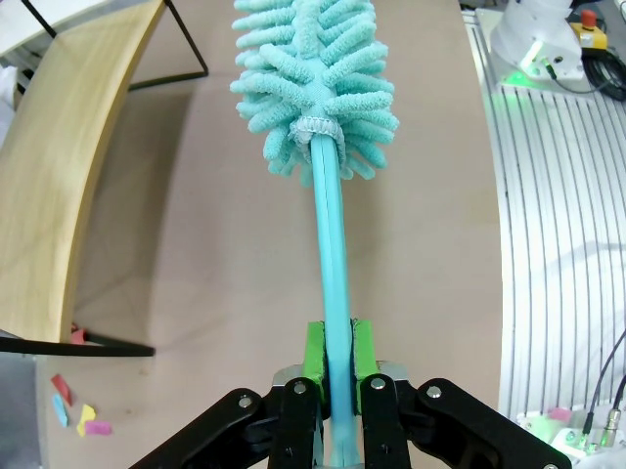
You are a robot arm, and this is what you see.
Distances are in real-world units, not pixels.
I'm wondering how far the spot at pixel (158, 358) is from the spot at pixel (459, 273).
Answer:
359 millimetres.
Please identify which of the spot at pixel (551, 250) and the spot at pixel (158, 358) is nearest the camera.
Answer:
The spot at pixel (158, 358).
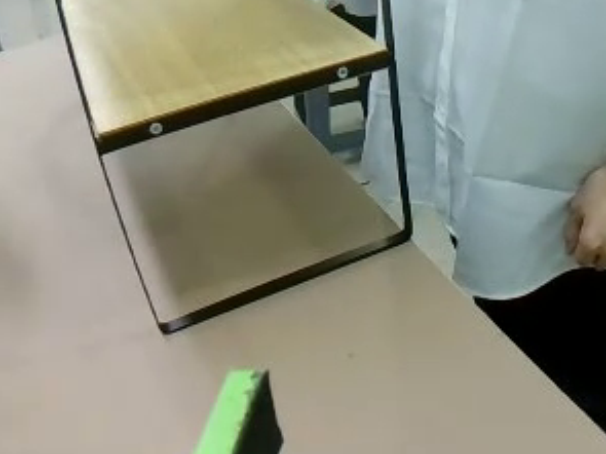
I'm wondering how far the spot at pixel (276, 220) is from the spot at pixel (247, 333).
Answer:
140 millimetres.
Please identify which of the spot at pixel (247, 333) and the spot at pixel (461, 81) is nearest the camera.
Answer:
The spot at pixel (247, 333).
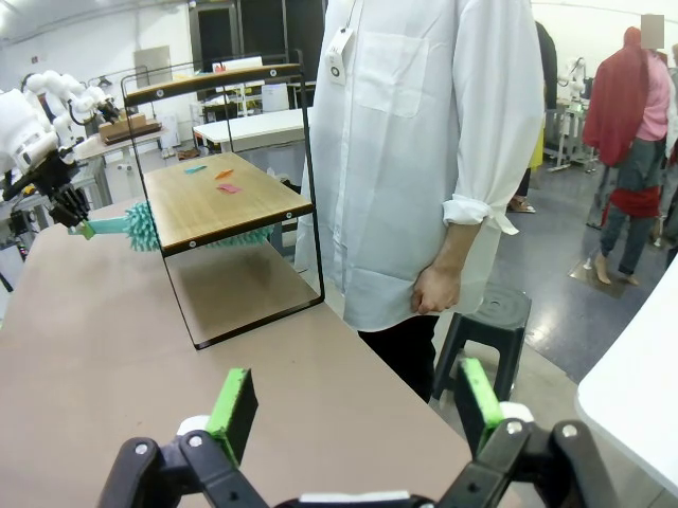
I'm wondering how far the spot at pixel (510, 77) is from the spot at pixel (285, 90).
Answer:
5377 millimetres.
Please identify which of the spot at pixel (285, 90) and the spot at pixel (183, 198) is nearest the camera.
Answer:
The spot at pixel (183, 198).
